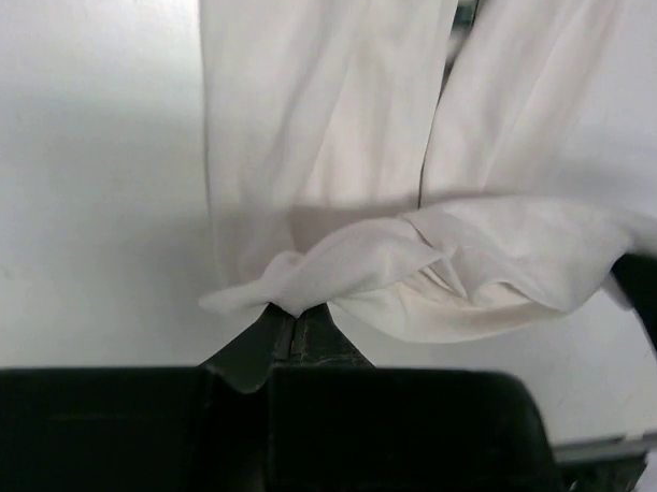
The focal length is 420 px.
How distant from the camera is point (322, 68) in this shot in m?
0.209

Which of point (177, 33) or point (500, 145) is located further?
point (500, 145)

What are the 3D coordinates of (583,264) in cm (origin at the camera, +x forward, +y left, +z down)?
(21.0, -12.6, 0.9)

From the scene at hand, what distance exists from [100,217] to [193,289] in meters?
0.062

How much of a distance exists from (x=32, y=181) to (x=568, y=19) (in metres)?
0.297

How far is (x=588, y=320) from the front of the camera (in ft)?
1.156

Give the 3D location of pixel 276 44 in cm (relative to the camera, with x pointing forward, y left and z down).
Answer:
(20.1, 2.5, -9.6)

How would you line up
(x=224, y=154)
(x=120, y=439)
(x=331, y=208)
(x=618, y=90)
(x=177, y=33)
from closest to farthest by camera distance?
(x=120, y=439), (x=177, y=33), (x=224, y=154), (x=331, y=208), (x=618, y=90)

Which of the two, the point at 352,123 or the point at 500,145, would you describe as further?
the point at 500,145

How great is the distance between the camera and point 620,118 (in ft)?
0.935

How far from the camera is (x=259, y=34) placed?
0.648 feet

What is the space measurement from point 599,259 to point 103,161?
245 millimetres

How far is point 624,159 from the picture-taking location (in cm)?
29.9

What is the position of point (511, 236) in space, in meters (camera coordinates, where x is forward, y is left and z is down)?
(0.212, -0.091, -0.005)

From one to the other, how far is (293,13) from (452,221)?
126 mm

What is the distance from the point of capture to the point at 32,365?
0.736 feet

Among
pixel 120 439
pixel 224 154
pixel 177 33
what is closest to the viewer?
pixel 120 439

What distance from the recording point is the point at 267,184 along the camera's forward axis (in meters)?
0.222

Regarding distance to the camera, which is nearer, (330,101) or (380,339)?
(330,101)

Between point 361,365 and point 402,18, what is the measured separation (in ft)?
0.635

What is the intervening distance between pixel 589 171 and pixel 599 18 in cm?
9.5

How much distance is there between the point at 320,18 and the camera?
0.201 meters

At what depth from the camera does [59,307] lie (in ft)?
0.713
